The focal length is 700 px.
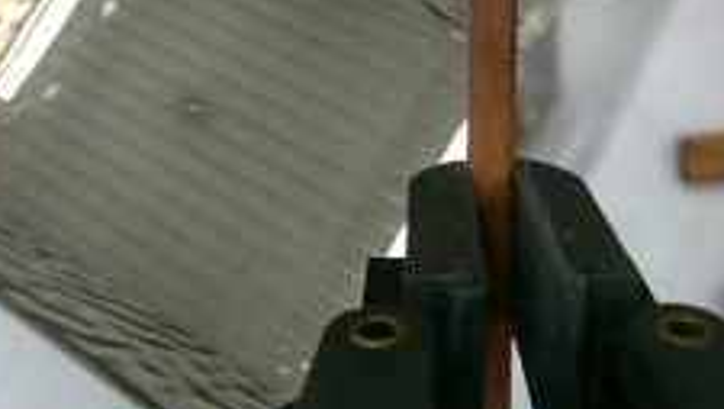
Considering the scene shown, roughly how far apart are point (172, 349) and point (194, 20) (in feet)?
0.45

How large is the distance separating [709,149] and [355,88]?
0.427ft

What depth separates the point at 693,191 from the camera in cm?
22.7

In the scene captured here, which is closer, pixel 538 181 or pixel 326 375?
pixel 326 375

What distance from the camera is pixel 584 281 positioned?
0.231ft

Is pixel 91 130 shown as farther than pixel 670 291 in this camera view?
Yes

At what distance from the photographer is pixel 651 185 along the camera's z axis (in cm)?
23.1

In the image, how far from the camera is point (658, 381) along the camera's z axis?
0.196 feet

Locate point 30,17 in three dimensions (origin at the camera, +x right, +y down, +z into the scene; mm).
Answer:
(-147, -84, 324)

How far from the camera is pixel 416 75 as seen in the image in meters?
0.26

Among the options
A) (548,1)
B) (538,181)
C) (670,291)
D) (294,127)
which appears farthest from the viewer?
(294,127)

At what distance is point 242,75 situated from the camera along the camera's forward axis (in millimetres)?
286

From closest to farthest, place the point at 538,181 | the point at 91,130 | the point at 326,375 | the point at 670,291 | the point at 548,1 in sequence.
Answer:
1. the point at 326,375
2. the point at 538,181
3. the point at 670,291
4. the point at 548,1
5. the point at 91,130

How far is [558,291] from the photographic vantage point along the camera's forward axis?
74mm

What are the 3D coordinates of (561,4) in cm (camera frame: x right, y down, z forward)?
(7.5, -7.5, 25.3)

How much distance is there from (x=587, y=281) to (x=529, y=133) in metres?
0.18

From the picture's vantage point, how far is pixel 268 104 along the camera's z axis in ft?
0.92

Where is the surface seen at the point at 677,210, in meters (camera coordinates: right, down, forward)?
(0.107, 0.002, 0.227)

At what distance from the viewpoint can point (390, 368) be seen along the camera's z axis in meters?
0.06

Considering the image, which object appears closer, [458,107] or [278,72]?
[458,107]

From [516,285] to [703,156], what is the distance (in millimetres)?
158

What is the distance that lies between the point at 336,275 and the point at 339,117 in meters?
0.06

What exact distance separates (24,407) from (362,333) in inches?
10.12
